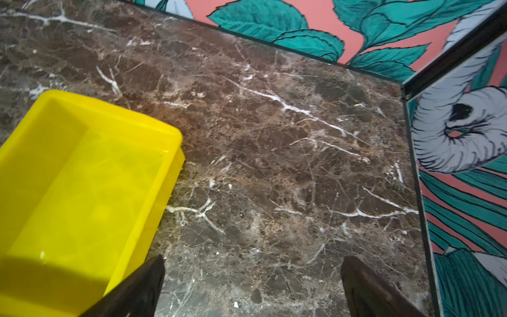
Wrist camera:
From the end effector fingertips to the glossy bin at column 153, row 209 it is 163 mm.
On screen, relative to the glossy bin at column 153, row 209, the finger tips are lower.
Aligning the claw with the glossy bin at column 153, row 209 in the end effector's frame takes 117 mm to the left and 53 mm down.
